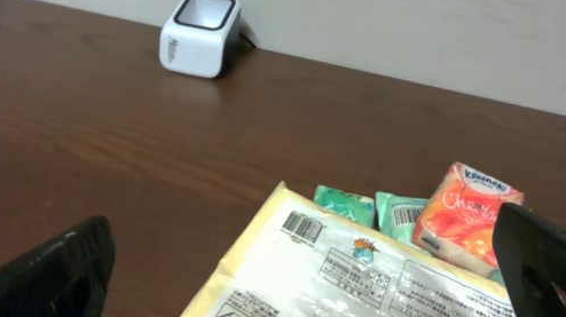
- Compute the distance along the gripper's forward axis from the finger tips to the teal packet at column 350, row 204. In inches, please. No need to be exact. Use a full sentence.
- Depth-wise, along the approach, the teal packet at column 350, row 204 lies in front of the fingers by 7 in.
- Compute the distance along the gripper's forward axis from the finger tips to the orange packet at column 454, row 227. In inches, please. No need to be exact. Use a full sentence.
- Depth-wise, along the approach, the orange packet at column 454, row 227 lies in front of the fingers by 5 in.
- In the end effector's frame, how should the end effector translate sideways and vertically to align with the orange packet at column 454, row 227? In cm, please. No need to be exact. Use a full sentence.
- It's 10 cm right and 10 cm down in the gripper's frame.
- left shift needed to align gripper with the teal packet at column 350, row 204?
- No.
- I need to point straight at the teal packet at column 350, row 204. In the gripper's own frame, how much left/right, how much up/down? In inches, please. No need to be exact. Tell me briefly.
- Move 2 in right and 5 in down.
